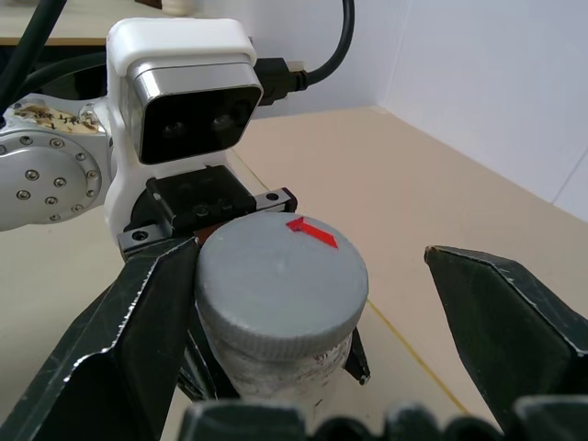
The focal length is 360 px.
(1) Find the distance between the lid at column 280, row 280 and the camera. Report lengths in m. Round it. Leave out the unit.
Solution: 0.09
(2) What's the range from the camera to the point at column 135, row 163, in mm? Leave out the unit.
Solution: 146
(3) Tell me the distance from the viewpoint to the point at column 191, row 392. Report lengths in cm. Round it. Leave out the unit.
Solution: 12
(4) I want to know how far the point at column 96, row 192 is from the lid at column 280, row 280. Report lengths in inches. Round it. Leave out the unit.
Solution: 6
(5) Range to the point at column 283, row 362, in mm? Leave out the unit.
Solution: 84
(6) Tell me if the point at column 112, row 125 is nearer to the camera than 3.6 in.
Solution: nope
